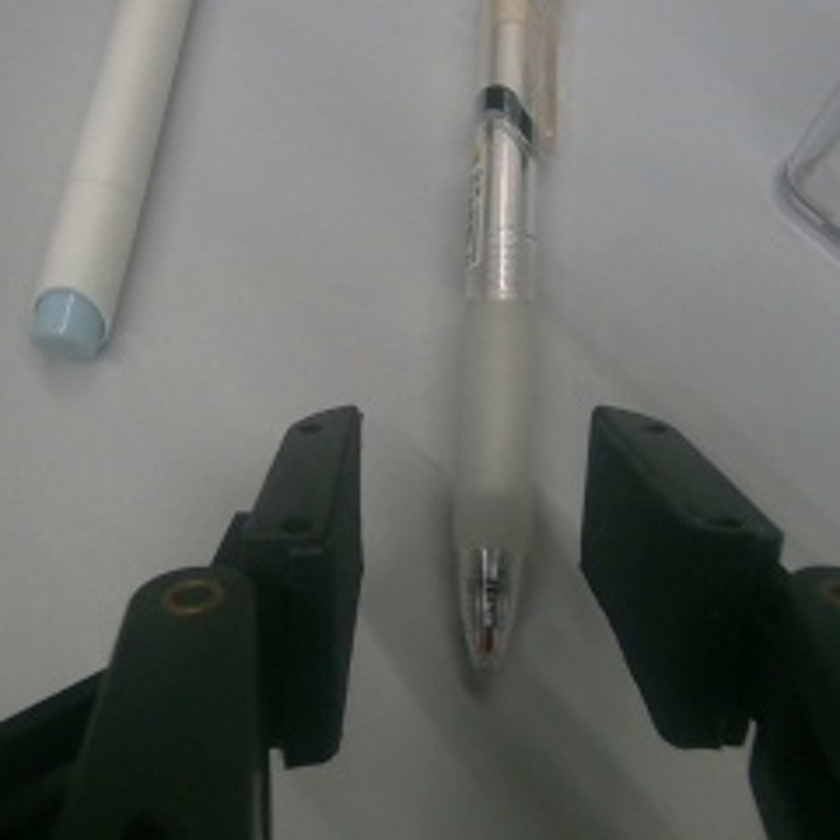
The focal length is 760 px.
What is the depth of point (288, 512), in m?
0.072
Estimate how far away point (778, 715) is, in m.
0.065
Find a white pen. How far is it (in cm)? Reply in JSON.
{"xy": [491, 484], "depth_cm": 11.4}
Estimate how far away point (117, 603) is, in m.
0.116
